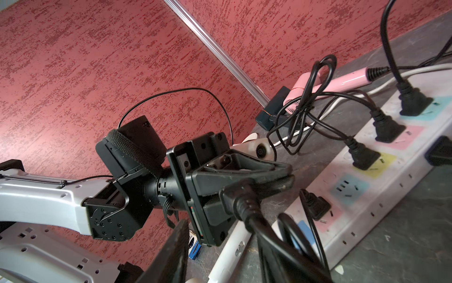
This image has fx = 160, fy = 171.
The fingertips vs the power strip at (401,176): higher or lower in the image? In the image, the fingertips appear lower than the power strip at (401,176).
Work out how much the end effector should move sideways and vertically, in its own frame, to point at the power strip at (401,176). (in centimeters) It's 19.0 cm right and 2.2 cm down.
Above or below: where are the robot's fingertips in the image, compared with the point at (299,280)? In the image, the robot's fingertips are above the point at (299,280).
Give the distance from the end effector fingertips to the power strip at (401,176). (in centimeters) 20.5 cm away.
